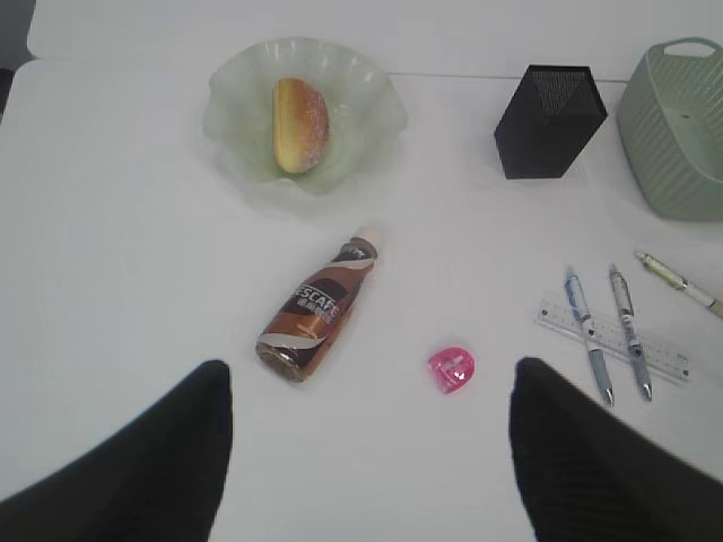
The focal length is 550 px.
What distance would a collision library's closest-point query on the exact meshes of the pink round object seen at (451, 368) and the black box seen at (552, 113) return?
About 232 mm.

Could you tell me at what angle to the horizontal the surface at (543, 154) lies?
About 90°.

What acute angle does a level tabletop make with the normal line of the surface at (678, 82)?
About 15°.

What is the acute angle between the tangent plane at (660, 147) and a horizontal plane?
About 85°.

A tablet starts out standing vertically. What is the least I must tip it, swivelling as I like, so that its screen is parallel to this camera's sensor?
About 62°.

